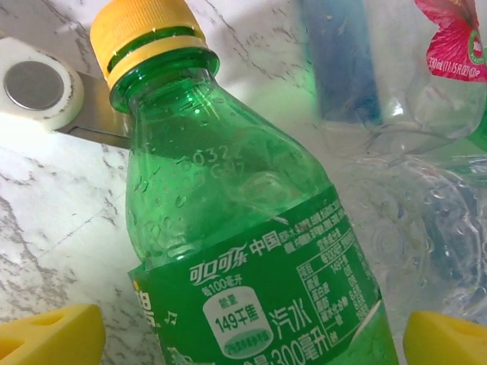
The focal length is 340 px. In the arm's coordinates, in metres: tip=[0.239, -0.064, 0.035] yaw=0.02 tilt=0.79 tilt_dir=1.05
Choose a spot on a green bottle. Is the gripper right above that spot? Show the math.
Green bottle: at (255, 287)
Going straight down, the gripper lands at: (242, 310)
Error right in the picture: about -0.010 m (as if seen from straight overhead; perspective puts the point's pixel right of the landing spot)
Error up in the picture: about 0.009 m
Picture right, in the arm's axes = (cos(yaw), sin(yaw)) = (cos(0.02), sin(0.02)) = (1.000, 0.020)
Picture up, in the arm's axes = (-sin(yaw), cos(yaw)) = (-0.020, 1.000)
Move = error right * picture right + error up * picture up = -0.010 * (1.000, 0.020) + 0.009 * (-0.020, 1.000) = (-0.010, 0.009) m
New position = tip + move = (0.239, -0.064) + (-0.010, 0.009) = (0.229, -0.055) m
Distance to move = sqrt((-0.010)^2 + 0.009^2) = 0.013 m
Lined up (within 0.02 m)? 0.013 < 0.02, so yes
